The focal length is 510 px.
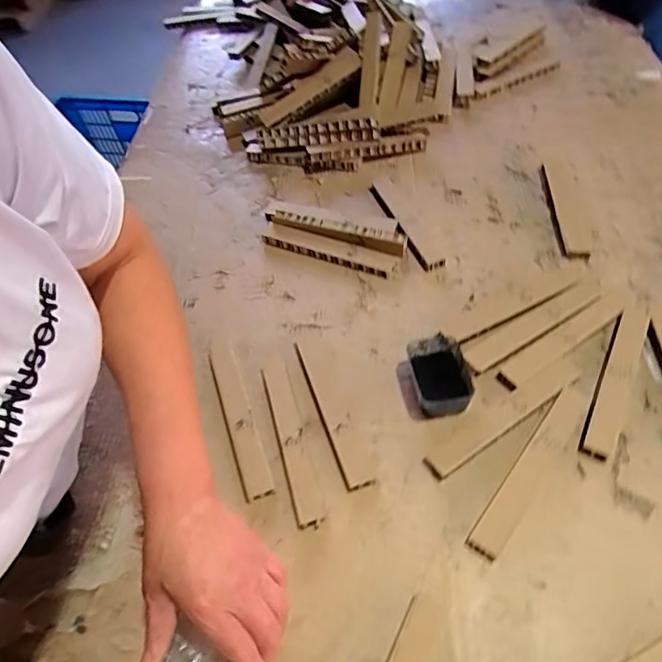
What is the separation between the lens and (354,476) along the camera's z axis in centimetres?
50.4

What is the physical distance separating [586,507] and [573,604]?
0.297 feet

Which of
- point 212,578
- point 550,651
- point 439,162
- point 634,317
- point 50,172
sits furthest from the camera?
point 439,162

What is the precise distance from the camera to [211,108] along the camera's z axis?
912mm

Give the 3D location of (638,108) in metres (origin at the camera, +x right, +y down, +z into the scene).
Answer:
(0.544, -0.394, 0.902)

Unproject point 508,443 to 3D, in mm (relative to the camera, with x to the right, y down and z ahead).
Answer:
(180, 114, 516)

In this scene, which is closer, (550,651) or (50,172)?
(50,172)

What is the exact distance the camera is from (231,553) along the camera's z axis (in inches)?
15.20

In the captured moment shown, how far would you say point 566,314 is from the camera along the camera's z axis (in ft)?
1.978

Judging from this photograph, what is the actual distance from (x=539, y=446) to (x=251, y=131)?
2.101 ft

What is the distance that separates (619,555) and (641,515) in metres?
0.049

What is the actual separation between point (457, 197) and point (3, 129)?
1.999 ft

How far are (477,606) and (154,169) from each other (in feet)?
2.516

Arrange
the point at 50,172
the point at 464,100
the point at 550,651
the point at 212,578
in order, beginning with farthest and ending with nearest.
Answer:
the point at 464,100
the point at 550,651
the point at 212,578
the point at 50,172

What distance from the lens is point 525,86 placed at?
0.931 m

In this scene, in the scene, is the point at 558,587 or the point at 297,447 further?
the point at 297,447

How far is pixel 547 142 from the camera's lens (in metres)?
0.841

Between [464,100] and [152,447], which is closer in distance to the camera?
[152,447]

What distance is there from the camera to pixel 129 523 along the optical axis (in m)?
0.506

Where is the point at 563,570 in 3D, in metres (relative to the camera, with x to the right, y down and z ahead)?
(0.203, 0.209, 0.445)

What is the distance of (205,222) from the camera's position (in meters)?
0.766

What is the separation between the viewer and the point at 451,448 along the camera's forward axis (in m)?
0.517

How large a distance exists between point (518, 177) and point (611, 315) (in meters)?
0.278
